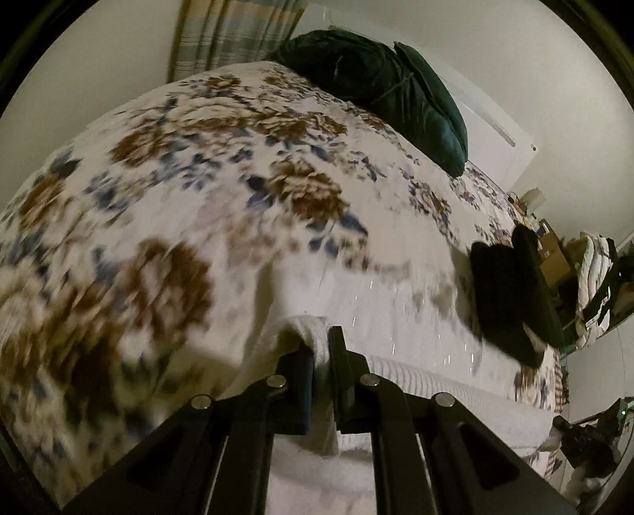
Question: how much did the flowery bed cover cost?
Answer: can't tell from the photo

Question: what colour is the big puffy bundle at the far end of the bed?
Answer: it's dark green.

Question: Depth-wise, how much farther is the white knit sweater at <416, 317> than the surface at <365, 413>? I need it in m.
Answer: 0.306 m

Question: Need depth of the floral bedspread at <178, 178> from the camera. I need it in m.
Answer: 0.329 m

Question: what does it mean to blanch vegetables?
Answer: boil briefly, then chill in ice water

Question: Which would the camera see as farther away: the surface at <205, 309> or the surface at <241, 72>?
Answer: The surface at <241, 72>

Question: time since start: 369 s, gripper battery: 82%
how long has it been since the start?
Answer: 369 seconds

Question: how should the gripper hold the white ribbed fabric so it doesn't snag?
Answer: pinch a thick fold gently

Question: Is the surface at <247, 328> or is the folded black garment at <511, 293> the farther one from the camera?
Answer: The folded black garment at <511, 293>

